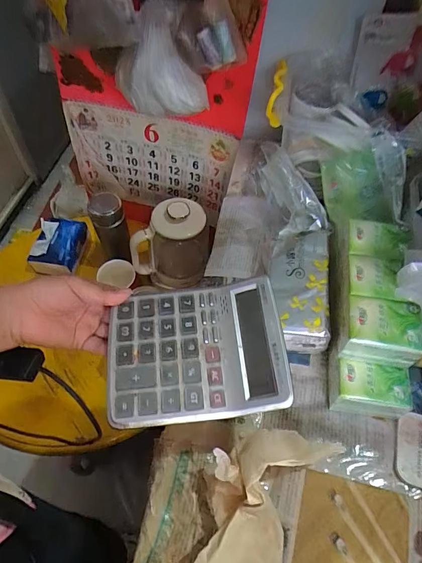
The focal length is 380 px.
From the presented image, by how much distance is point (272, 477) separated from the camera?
1.327 ft

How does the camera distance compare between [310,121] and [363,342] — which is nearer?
[363,342]

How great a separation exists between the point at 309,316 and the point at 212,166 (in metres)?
0.48

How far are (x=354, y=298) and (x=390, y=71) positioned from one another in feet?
1.37

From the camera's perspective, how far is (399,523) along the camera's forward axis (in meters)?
0.37

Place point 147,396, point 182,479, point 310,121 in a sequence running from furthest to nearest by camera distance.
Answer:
1. point 310,121
2. point 182,479
3. point 147,396

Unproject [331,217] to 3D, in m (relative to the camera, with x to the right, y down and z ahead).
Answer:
(0.171, -0.090, 0.535)

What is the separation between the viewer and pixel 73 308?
0.38m

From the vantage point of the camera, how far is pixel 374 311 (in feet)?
1.27

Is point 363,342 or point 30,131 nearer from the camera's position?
point 363,342

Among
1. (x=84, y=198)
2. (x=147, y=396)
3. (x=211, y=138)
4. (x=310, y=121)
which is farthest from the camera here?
(x=84, y=198)

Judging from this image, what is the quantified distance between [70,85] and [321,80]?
17.50 inches

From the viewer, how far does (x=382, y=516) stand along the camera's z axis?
37.6 cm

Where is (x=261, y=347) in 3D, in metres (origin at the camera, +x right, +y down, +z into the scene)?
(0.048, 0.062, 0.357)

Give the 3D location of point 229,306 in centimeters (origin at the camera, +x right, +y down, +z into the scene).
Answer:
(1.9, 2.6, 39.0)

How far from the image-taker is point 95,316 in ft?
1.33

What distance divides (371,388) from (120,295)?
279 mm

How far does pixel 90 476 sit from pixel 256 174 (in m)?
0.99

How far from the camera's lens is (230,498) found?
371 millimetres

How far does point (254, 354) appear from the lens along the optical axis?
35.7 centimetres

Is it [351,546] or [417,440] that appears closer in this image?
[351,546]

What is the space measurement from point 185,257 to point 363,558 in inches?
24.74

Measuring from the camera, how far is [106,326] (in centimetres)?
40.7
